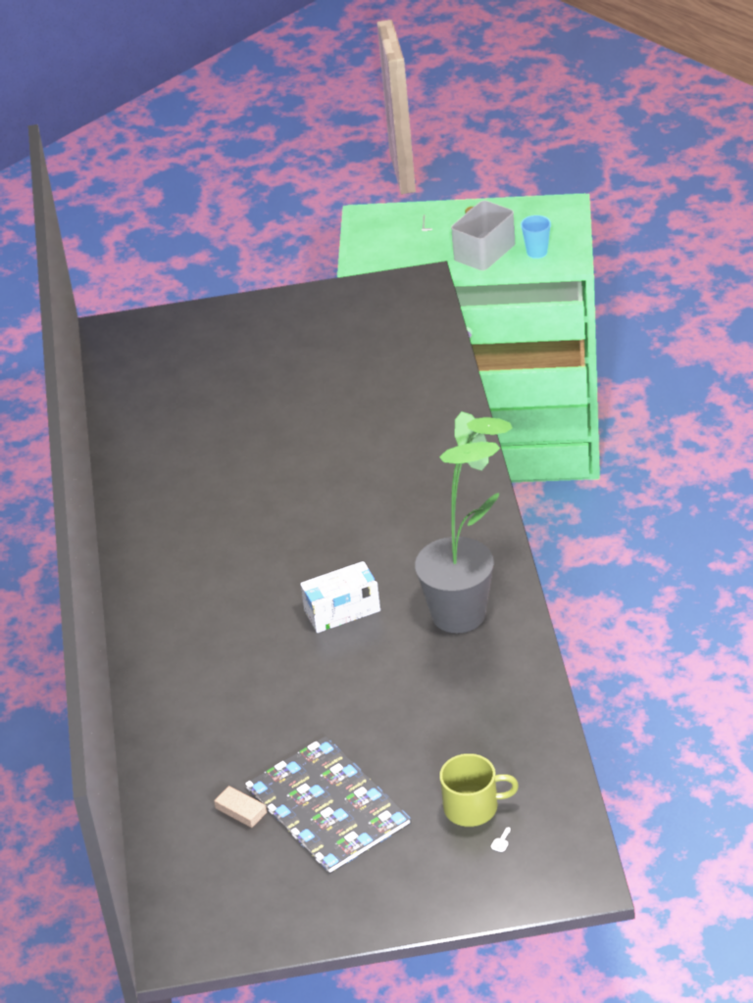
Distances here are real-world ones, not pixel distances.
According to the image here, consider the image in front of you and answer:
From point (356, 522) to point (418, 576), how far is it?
0.336m

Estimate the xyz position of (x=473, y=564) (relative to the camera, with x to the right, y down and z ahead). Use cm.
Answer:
(17.1, 11.2, 428.6)

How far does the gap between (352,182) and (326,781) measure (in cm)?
290.8

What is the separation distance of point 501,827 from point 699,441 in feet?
6.372

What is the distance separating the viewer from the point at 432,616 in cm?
434.4

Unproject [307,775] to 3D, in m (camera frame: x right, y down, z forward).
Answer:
(-0.117, 0.465, 4.100)

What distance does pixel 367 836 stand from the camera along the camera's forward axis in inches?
156.95

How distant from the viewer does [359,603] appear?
14.329 ft

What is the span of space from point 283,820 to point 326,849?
0.101 m

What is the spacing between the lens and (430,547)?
4.330 meters

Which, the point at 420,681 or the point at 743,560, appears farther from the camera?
the point at 743,560

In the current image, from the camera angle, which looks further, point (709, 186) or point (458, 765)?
point (709, 186)

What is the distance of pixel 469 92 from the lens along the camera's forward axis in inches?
273.75

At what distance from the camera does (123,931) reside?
12.246 ft

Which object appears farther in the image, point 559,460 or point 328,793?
point 559,460

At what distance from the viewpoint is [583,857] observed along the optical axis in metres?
3.929

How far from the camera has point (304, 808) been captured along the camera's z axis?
4044 millimetres

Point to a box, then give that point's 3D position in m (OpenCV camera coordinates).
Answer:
[340,597], at (-0.064, 0.172, 4.338)
